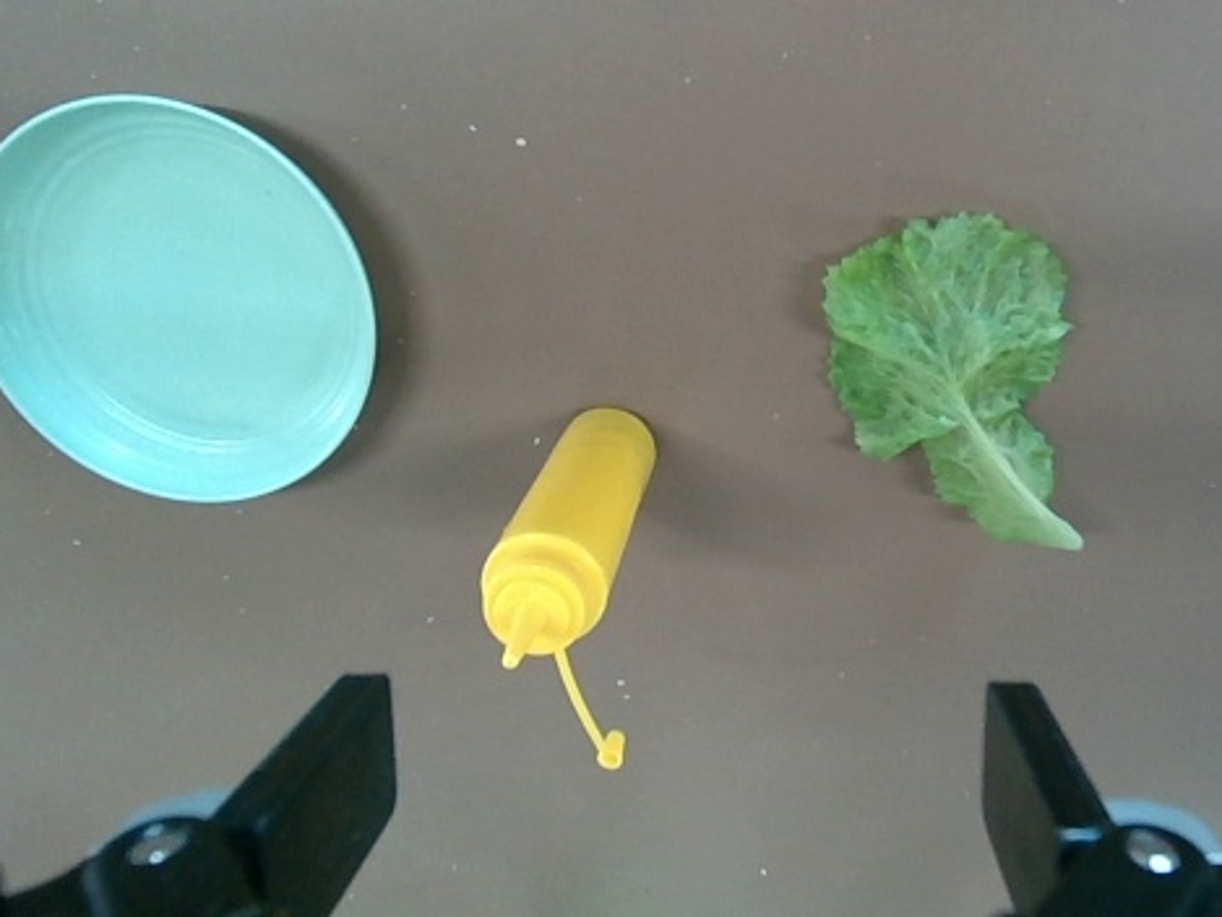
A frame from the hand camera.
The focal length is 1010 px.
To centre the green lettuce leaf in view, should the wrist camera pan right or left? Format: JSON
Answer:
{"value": "right"}
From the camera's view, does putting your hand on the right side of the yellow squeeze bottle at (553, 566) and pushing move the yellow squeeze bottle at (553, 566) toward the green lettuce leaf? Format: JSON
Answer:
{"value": "no"}
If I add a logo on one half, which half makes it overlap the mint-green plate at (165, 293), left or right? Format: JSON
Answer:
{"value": "left"}
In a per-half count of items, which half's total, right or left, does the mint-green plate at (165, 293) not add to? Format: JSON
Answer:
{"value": "right"}
